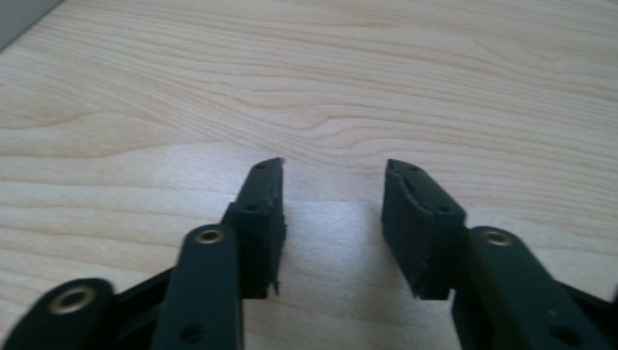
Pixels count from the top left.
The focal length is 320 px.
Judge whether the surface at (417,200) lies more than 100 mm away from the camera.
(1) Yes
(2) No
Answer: 2
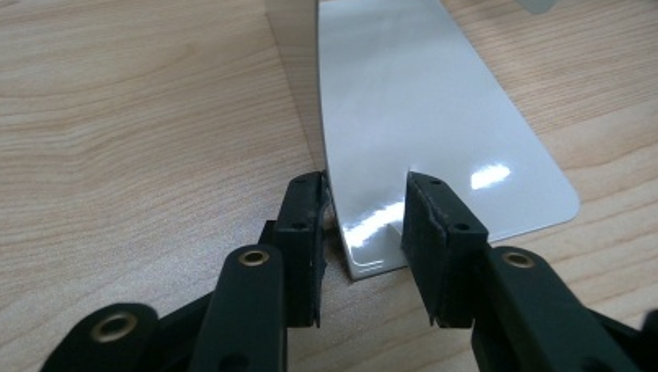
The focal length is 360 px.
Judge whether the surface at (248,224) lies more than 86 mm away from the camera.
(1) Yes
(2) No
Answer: 1
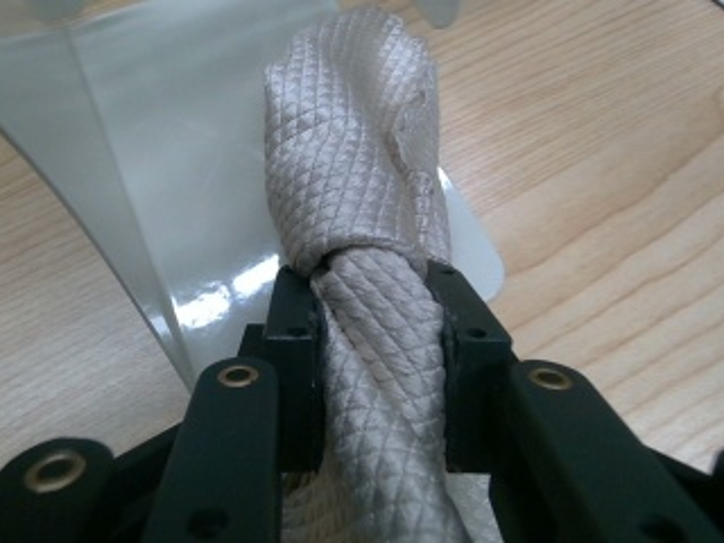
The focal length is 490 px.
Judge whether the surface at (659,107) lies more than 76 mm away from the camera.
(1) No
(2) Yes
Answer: 2
